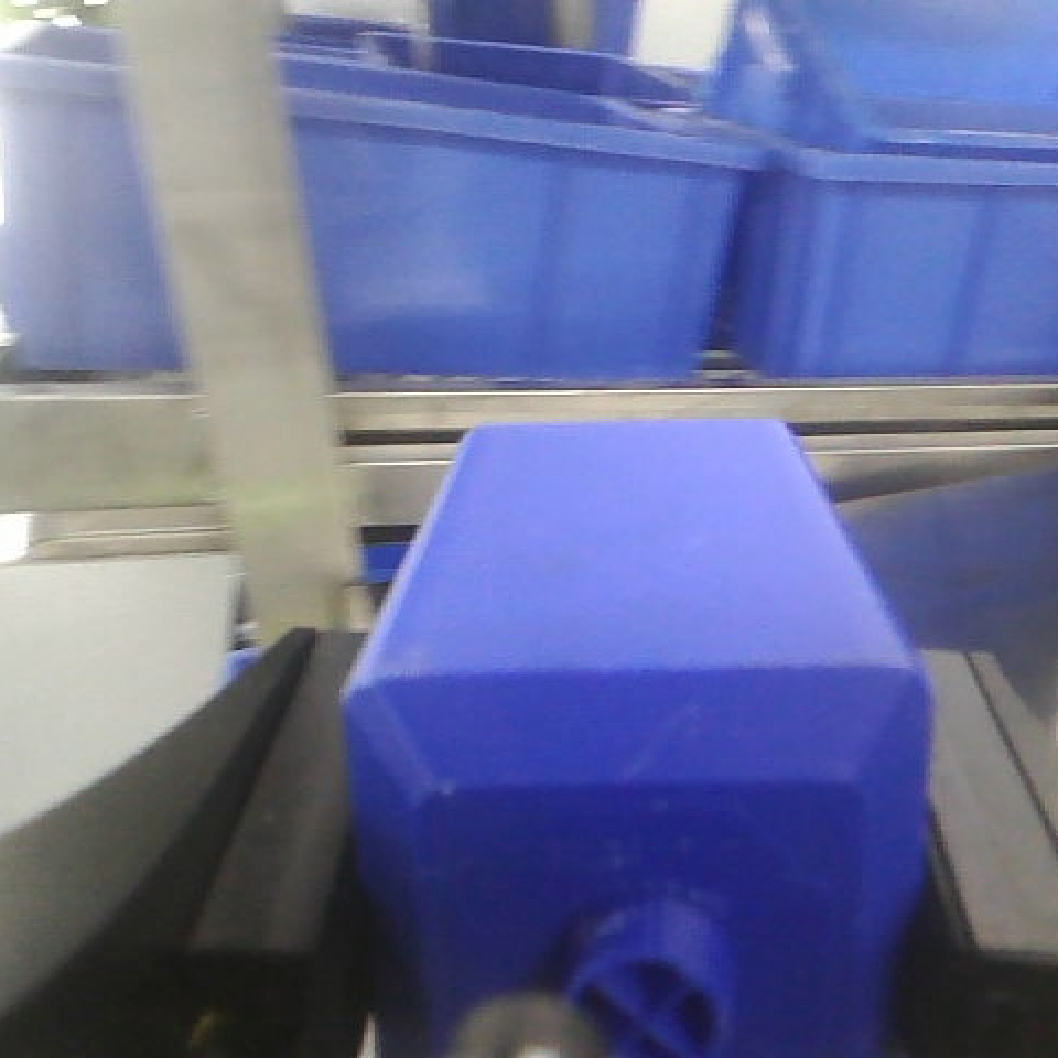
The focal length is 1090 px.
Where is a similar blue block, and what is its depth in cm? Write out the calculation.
Position in the image: (640, 706)
Edges: (351, 739), (929, 739)
Size in the image = 929 - 351 = 578 px
True size ≈ 4.1 cm
Distance = focal length · true size / size in the image = 1090 · 4.1 / 578 = 7.7 cm
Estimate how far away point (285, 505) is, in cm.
58.4
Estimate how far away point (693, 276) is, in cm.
75.5
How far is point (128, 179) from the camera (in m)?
0.589
